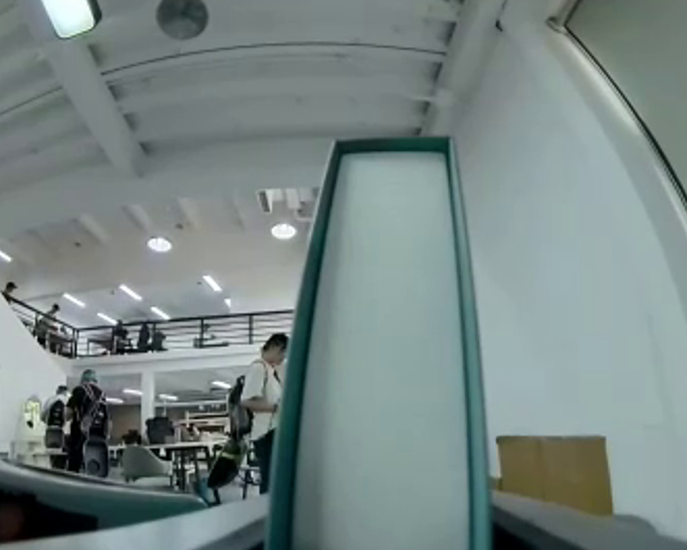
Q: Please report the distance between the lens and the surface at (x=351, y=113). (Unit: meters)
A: 1.878 m
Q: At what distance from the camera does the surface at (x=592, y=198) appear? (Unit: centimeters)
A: 74.9 cm
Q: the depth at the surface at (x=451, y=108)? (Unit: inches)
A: 63.9 in
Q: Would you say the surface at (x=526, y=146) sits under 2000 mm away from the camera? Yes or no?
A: yes
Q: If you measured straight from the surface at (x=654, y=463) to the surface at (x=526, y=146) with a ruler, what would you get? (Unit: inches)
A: 45.2 in
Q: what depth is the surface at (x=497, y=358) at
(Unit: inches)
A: 51.2 in
